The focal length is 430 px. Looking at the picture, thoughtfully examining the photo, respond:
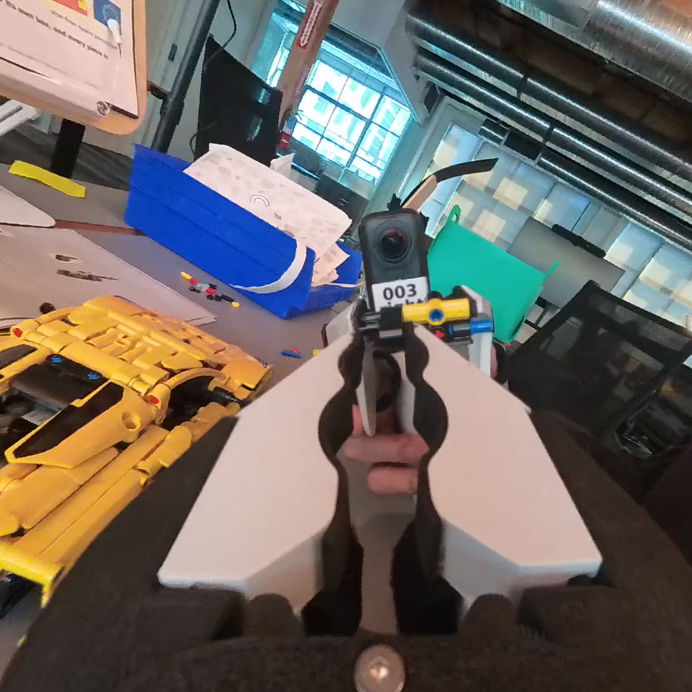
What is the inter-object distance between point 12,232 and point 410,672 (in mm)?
526

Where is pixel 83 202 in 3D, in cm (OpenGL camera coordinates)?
(-34.3, 18.5, -63.5)

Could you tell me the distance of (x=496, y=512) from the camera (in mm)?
69

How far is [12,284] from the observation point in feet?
1.137

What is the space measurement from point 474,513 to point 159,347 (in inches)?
8.41

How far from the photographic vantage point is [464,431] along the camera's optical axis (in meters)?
0.087

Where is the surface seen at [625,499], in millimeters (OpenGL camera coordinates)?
(49, -27, -70)

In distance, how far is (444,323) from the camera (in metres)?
0.156

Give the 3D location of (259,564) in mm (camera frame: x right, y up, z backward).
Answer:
(-12, -33, -64)

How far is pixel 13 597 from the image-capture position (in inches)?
6.28

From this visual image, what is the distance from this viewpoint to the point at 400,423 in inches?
9.87

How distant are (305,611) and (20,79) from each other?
444 mm

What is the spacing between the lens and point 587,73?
14.603 feet

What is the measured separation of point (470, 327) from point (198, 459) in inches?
4.21

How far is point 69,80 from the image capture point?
43.5cm

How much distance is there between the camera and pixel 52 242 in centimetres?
46.5
